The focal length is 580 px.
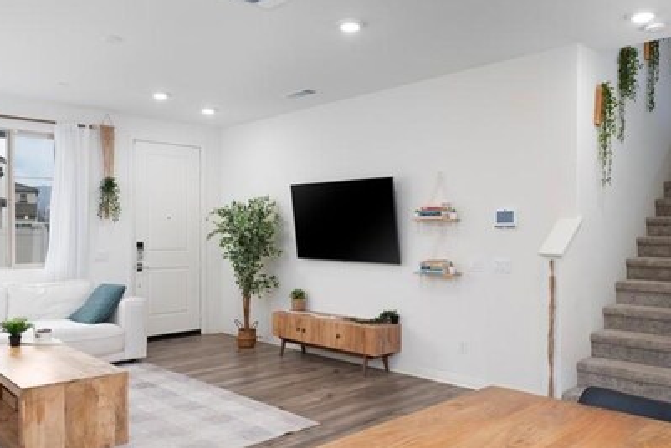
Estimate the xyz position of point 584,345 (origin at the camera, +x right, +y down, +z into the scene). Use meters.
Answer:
(1.94, 0.95, 4.55)

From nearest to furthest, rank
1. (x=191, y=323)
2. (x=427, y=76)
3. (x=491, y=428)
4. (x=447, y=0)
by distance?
1. (x=491, y=428)
2. (x=447, y=0)
3. (x=427, y=76)
4. (x=191, y=323)

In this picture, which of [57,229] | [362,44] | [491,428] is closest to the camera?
[491,428]

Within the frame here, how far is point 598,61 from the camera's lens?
4.60 m

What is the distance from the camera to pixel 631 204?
206 inches

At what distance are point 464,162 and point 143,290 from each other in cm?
417

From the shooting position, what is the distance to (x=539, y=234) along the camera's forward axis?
4568mm

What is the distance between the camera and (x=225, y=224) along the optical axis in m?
6.73

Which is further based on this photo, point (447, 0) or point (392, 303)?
point (392, 303)

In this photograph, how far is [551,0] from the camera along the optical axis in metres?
3.56

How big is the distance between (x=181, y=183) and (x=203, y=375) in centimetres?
295

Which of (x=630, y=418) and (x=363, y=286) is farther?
(x=363, y=286)

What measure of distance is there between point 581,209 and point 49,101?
5397 mm

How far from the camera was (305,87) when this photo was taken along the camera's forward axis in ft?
18.6

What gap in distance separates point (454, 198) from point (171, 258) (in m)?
3.83

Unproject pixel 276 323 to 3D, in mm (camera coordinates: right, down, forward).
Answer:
(-642, 1087, 6274)

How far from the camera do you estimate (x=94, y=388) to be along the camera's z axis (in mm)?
3410

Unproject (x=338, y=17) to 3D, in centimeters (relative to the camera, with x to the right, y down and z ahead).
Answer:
(2, -134, 381)

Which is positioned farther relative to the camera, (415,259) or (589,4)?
(415,259)

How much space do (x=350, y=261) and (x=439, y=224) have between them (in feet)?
3.85

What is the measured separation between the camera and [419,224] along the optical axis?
5.43 m

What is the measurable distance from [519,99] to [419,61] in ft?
2.82

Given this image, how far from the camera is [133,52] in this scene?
455 centimetres
